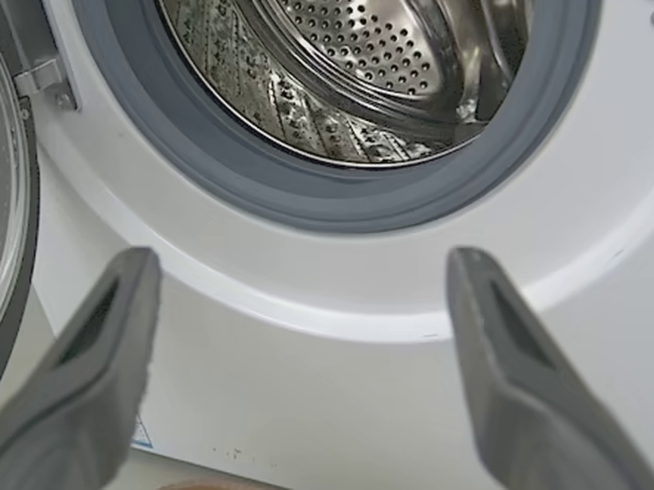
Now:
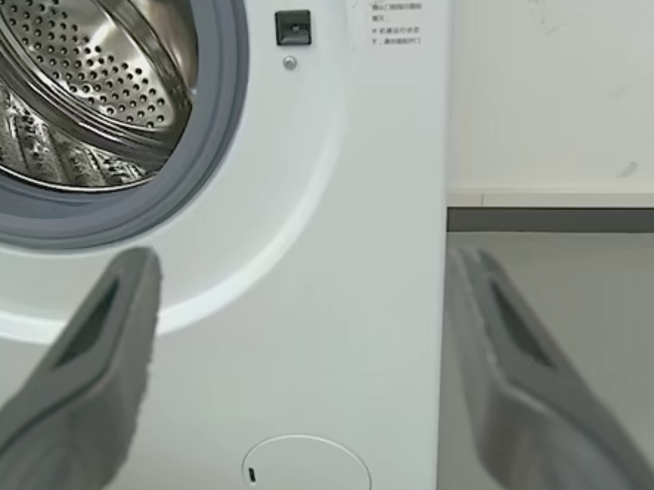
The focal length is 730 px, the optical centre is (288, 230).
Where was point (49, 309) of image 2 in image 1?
[326, 297]
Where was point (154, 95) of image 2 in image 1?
[418, 58]
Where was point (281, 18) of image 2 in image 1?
out of view
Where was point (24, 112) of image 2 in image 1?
[281, 77]
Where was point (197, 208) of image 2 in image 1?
[511, 192]
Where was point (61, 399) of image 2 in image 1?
on the gripper
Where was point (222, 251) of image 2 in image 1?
[530, 249]
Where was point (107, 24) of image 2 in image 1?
out of view
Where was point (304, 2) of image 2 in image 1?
out of view
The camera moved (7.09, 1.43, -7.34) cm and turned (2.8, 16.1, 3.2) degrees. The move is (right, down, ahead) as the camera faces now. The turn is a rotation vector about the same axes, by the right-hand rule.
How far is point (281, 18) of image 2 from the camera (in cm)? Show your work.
Same point in image 1: out of view, so can't triangulate
Depth ≈ 46.3 cm
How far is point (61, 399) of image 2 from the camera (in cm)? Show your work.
Same point in image 1: it moves with the camera, so can't triangulate
Depth ≈ 8.4 cm
